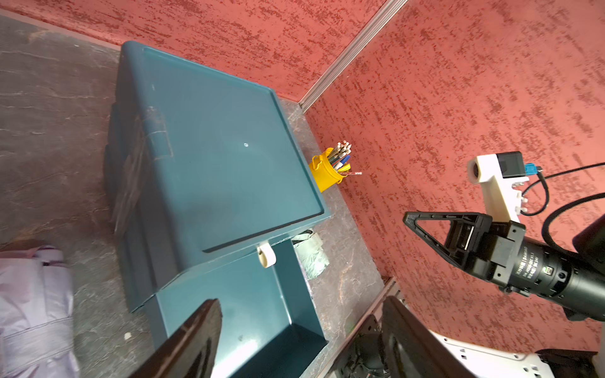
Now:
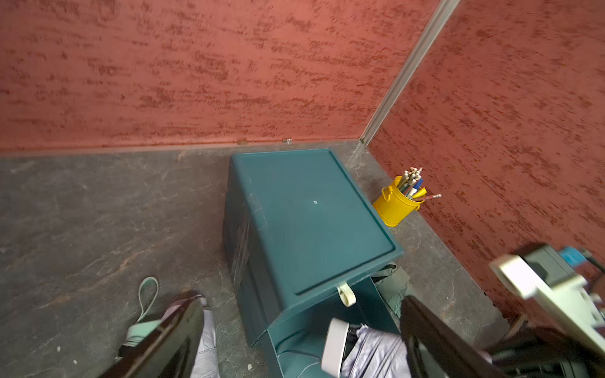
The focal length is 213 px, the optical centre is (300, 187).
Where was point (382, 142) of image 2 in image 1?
[319, 113]
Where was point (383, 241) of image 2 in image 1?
[314, 203]
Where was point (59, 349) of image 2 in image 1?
out of view
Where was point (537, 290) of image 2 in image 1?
moved
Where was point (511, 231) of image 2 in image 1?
[402, 213]
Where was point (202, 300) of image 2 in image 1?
[55, 253]
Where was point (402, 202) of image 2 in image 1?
[329, 173]
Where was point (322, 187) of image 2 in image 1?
[257, 130]
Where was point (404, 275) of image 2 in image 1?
[318, 241]
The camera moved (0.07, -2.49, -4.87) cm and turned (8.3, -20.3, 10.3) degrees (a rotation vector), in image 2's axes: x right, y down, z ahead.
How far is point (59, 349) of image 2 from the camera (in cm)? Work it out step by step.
Same point in image 1: out of view, so can't triangulate
Estimated depth ~ 28.6 cm
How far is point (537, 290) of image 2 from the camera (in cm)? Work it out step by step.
Same point in image 1: it moved, so can't triangulate
Estimated depth ~ 19.0 cm
